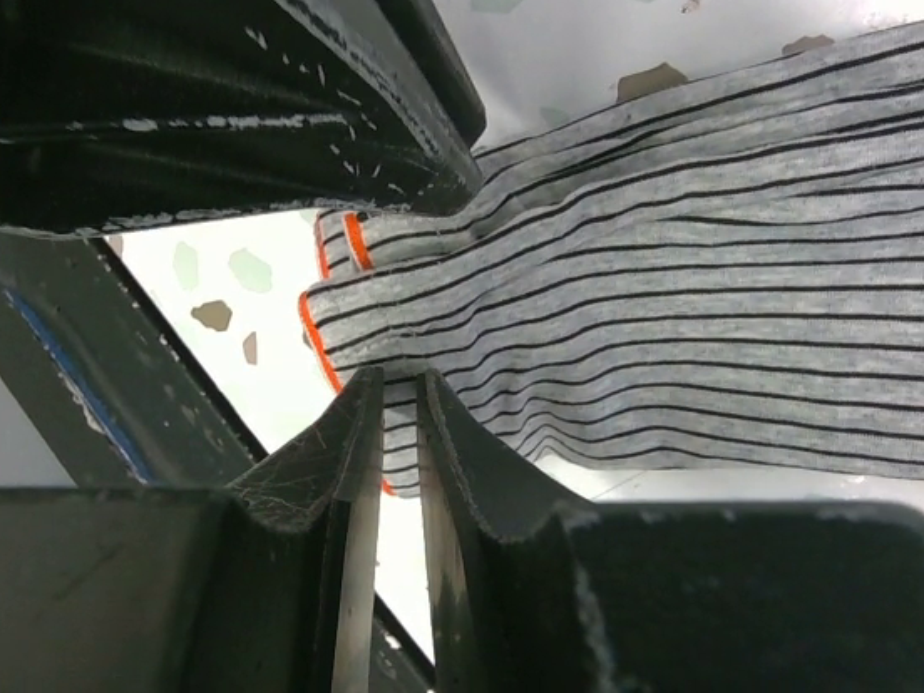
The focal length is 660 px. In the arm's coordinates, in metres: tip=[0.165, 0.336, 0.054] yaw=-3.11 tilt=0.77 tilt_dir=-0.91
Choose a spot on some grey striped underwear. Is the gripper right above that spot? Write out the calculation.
Grey striped underwear: at (678, 282)
Spot straight below the gripper: (443, 349)
Gap right in the picture ≈ 0.053 m
Gap up in the picture ≈ 0.022 m
Picture right, in the arm's axes = (cos(yaw), sin(yaw)) = (cos(-3.11), sin(-3.11)) = (-1.000, -0.032)
Picture up, in the arm's axes = (-sin(yaw), cos(yaw)) = (0.032, -1.000)
Move = gap right × picture right + gap up × picture up = 0.053 × (-1.000, -0.032) + 0.022 × (0.032, -1.000) = (-0.052, -0.024) m
New position = tip + move = (0.165, 0.336) + (-0.052, -0.024) = (0.113, 0.312) m
Length of the move = √((-0.052)² + (-0.024)²) = 0.057 m
Lined up (within 0.02 m)? 0.057 ≥ 0.02, so no
